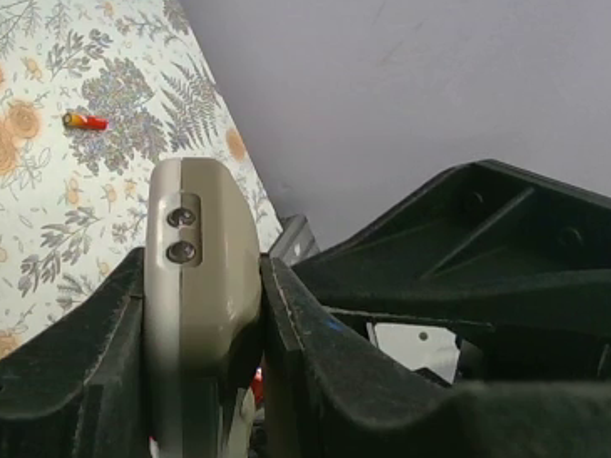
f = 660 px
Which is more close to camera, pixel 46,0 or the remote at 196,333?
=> the remote at 196,333
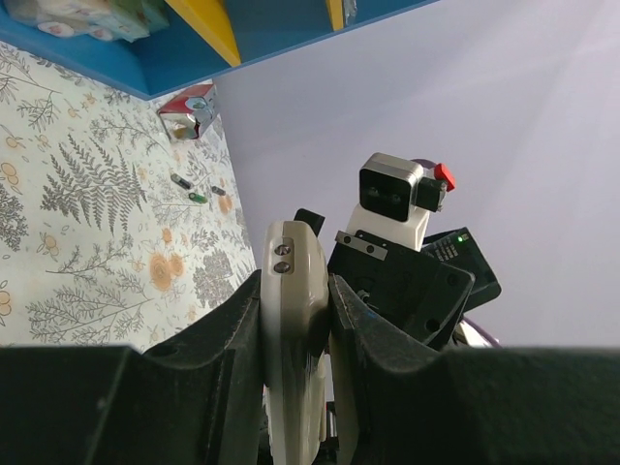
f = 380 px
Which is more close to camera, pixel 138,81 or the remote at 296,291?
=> the remote at 296,291
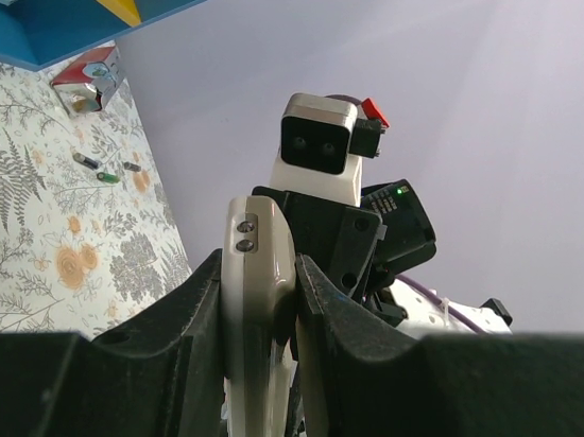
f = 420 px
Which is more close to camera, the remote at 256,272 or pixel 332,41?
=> the remote at 256,272
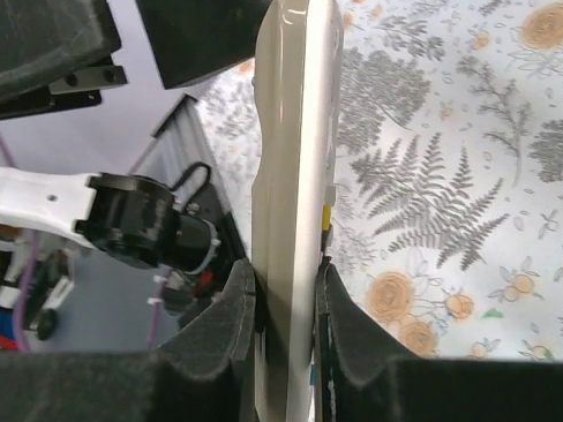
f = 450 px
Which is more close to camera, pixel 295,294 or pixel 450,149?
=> pixel 295,294
